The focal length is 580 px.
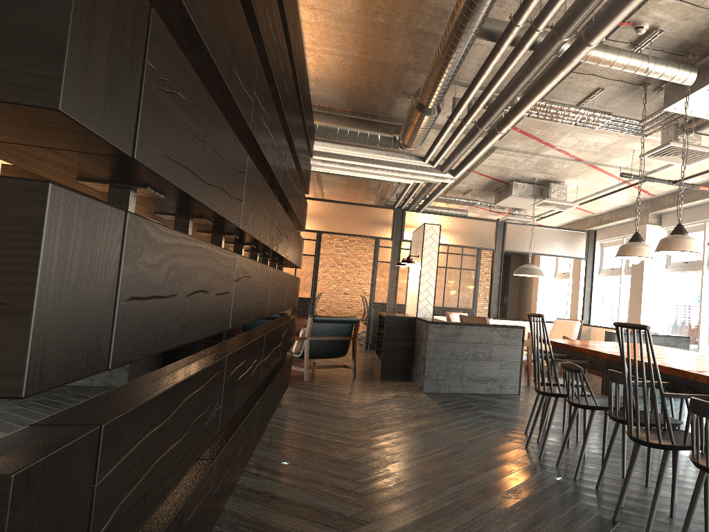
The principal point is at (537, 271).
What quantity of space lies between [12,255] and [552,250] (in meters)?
11.0

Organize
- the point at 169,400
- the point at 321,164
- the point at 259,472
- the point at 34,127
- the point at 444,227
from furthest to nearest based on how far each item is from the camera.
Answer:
the point at 444,227 → the point at 321,164 → the point at 259,472 → the point at 169,400 → the point at 34,127

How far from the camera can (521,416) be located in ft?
18.5

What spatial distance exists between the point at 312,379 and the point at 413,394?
4.89 feet

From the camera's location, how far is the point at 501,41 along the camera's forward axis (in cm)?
364

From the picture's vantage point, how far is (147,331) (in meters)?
1.22

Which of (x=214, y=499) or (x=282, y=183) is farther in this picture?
(x=282, y=183)

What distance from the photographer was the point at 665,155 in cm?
589

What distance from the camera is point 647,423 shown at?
9.15 ft

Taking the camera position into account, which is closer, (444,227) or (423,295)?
(423,295)

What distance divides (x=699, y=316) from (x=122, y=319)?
28.6ft

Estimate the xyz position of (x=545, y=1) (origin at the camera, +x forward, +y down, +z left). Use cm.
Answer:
(382, -179, -5)

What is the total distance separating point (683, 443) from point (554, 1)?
240 centimetres

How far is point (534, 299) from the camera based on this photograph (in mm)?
15607

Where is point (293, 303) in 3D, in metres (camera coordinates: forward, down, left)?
(5.23, 0.29, 2.21)

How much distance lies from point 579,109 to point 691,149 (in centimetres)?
124

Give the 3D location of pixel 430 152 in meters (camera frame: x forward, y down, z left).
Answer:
(6.50, -1.34, 1.21)

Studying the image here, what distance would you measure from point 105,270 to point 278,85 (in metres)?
2.20

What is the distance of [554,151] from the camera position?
7.46m

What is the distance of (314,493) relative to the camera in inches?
121

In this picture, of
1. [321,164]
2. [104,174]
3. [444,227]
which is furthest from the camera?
[444,227]

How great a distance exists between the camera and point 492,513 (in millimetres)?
2973

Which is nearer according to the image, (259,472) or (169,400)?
(169,400)
